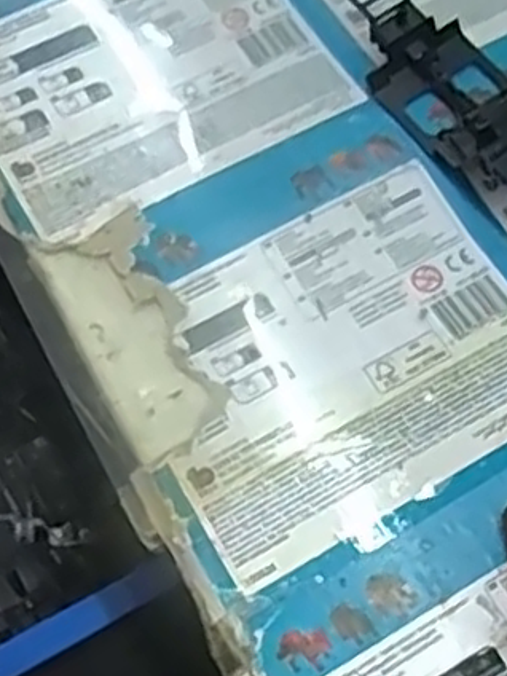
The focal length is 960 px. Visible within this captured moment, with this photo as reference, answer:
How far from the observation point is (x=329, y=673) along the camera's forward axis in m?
0.28

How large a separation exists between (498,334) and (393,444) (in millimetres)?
55

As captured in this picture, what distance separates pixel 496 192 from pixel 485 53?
6.7cm

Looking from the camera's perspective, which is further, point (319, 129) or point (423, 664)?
point (319, 129)

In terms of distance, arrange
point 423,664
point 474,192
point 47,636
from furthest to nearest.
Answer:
point 47,636, point 474,192, point 423,664

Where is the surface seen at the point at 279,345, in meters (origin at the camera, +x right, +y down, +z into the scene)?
(0.009, 0.003, 0.332)

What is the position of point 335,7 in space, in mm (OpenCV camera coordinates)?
(34, -136, 401)

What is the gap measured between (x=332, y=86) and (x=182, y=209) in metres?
0.08

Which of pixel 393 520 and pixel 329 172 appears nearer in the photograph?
pixel 393 520

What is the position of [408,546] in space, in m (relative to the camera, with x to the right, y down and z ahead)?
(0.049, 0.066, 0.298)

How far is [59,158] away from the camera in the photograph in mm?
374

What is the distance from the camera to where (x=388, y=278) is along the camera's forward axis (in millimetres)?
342

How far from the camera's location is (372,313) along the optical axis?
0.34 meters

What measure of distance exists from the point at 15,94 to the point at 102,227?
0.07m

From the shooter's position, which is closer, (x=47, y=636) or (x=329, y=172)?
(x=329, y=172)

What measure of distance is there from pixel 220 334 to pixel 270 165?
0.07 metres

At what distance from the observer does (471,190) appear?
0.35 m

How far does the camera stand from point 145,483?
0.32 meters

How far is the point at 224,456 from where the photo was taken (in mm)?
314

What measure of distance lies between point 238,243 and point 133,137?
0.209ft

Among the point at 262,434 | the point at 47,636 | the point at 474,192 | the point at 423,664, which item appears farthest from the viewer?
the point at 47,636

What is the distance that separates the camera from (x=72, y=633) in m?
0.45

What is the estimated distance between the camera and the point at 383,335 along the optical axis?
0.33m
